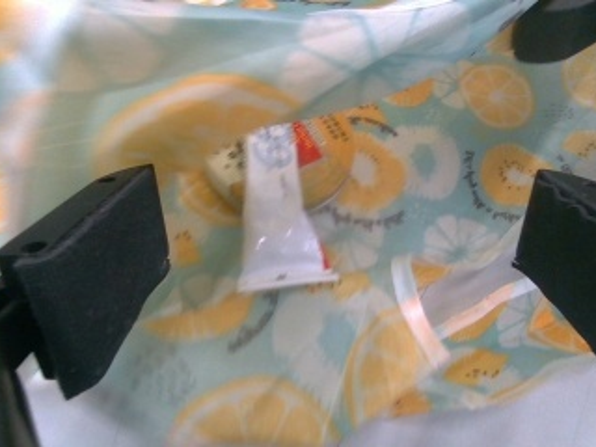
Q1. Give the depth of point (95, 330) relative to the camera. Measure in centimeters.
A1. 7.4

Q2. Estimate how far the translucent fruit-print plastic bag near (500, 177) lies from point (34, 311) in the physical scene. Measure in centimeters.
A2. 22.5

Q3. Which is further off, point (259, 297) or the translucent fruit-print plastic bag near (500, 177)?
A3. translucent fruit-print plastic bag near (500, 177)

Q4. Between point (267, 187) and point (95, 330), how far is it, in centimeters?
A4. 8.9

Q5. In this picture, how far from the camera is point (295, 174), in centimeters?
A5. 15.7

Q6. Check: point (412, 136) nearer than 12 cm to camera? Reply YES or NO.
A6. NO

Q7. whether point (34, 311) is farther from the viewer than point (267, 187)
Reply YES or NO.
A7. NO

